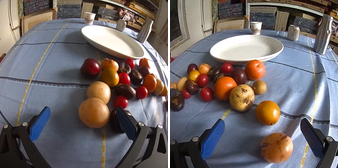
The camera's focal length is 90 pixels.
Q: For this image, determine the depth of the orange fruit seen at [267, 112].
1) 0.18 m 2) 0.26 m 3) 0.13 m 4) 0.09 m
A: 3
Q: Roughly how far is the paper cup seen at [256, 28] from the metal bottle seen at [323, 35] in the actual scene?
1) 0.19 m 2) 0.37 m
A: 2
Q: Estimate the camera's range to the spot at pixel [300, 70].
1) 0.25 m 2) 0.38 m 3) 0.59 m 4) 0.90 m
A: 1
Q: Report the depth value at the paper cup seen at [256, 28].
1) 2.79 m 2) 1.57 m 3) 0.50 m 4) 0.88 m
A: 3
